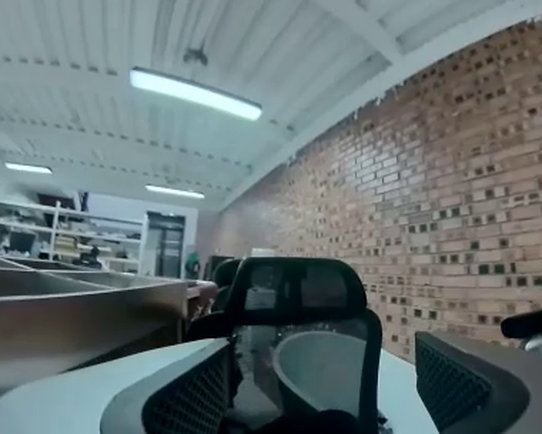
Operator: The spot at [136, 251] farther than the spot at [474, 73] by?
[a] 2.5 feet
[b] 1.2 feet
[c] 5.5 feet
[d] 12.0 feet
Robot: [d]
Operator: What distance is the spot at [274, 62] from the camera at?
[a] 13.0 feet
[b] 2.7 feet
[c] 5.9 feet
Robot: [c]
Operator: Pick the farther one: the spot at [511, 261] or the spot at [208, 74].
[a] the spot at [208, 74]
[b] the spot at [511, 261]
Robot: [a]
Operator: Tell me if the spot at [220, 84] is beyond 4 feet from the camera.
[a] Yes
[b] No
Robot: [a]
